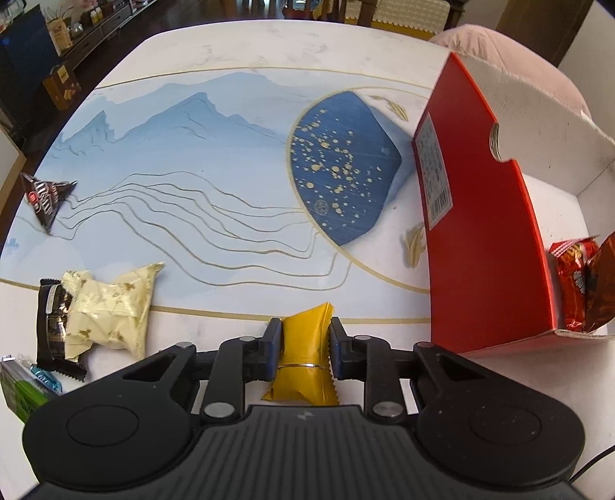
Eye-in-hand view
(1) For my depth test, please say which of the surface at (x=283, y=234) and the surface at (x=257, y=108) is the farther object. Tell me briefly.
Solution: the surface at (x=257, y=108)
(2) Compared with the surface at (x=369, y=184), is the surface at (x=390, y=60) closer to the camera?
Solution: no
(3) Quick one: depth of the surface at (x=293, y=105)? Use meters. No need to be exact. Answer in a sentence.
Solution: I'd estimate 0.26 metres.
(4) What's the camera depth reading for the surface at (x=502, y=302)? Use meters. No need to be exact. Tell me briefly.
Solution: 0.11 metres or so.
(5) I'd like the distance from the camera to the surface at (x=88, y=85). Use meters. No need to be exact. Tell me briefly.
Solution: Depth: 1.39 metres.
